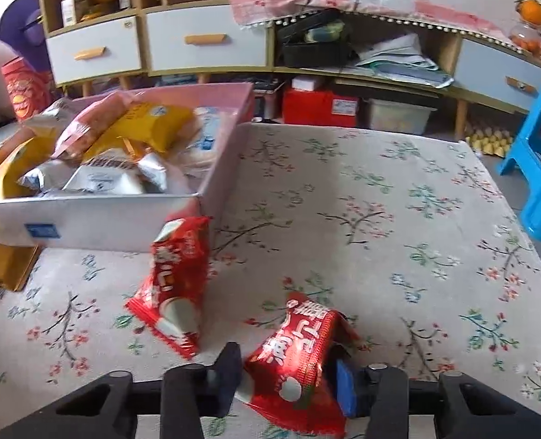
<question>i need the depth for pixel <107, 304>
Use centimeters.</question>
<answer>18.0</answer>
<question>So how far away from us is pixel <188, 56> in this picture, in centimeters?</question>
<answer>93.7</answer>
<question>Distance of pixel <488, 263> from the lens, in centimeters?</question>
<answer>20.8</answer>
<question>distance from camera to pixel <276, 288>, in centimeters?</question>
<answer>19.2</answer>
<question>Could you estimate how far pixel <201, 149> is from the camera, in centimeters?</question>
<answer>26.2</answer>
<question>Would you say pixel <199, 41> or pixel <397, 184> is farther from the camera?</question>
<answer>pixel <199, 41></answer>
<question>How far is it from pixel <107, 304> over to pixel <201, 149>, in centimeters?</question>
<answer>13.7</answer>
